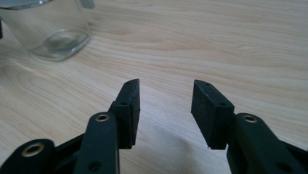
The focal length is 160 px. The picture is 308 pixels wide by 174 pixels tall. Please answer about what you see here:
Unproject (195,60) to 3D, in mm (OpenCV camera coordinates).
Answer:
(48, -31, 185)

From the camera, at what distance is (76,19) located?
0.214m

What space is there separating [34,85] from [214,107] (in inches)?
7.34

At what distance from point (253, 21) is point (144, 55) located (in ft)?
0.575

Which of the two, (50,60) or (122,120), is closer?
(122,120)

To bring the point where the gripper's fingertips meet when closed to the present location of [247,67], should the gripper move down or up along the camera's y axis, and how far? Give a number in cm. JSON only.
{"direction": "up", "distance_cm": 2.8}

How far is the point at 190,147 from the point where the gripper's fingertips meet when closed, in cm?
4.6

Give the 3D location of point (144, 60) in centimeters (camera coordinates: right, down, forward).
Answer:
(-1.1, -3.1, 18.9)

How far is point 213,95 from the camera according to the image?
0.082 metres

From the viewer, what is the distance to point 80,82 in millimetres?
171

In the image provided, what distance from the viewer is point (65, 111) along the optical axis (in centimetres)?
14.8

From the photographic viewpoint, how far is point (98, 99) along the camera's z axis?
15.5 centimetres

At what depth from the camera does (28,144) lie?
0.055 m

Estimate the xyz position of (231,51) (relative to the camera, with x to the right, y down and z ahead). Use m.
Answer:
(0.095, -0.043, 0.192)

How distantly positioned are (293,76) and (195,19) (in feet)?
0.496

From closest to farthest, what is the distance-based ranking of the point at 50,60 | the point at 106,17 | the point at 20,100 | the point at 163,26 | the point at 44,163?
the point at 44,163 → the point at 20,100 → the point at 50,60 → the point at 163,26 → the point at 106,17

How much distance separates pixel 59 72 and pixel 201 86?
166 millimetres

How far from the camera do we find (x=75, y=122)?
0.140 meters

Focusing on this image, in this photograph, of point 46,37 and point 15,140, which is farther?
point 46,37

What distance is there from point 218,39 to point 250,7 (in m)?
0.117

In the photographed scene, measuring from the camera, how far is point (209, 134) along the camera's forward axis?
0.079 meters

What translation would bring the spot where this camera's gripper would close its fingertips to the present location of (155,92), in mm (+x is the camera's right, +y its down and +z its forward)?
(-7, 0, 45)

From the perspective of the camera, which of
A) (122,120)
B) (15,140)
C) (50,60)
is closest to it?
(122,120)

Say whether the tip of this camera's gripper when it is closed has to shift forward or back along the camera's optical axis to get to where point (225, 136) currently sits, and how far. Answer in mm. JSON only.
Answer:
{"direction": "back", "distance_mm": 37}

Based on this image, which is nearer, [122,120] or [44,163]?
[44,163]

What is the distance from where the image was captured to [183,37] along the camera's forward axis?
21.6 centimetres

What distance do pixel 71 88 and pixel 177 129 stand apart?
11.7cm
